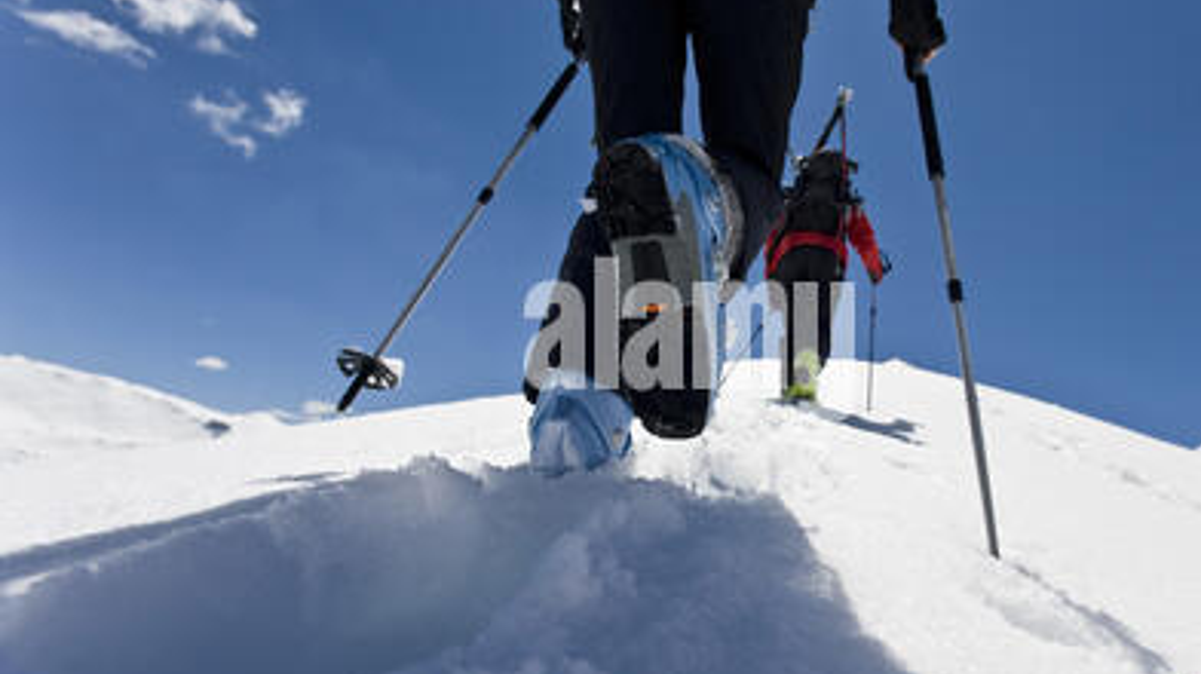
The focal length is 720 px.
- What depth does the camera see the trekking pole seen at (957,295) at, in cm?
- 173.1 centimeters.
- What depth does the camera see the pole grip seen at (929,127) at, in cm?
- 180.6 centimeters.
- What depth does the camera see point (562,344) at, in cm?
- 127.0 centimeters.
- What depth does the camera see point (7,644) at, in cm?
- 72.0 centimeters.
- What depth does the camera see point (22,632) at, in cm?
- 72.7 centimeters.
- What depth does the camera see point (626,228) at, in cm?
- 118.8 centimeters.
